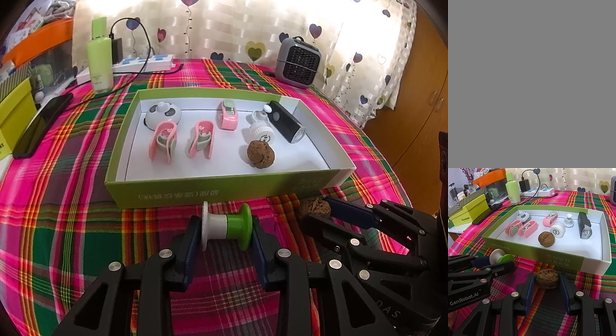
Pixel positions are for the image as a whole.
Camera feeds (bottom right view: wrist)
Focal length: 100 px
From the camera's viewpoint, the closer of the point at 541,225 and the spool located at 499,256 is the spool located at 499,256.
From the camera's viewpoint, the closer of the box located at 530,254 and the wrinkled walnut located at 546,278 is the wrinkled walnut.
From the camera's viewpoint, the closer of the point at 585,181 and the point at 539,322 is the point at 539,322.
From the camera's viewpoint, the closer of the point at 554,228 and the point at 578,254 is the point at 578,254.
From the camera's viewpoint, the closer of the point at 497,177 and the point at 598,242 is the point at 598,242.
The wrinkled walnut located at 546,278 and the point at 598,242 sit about 12.7 cm from each other.
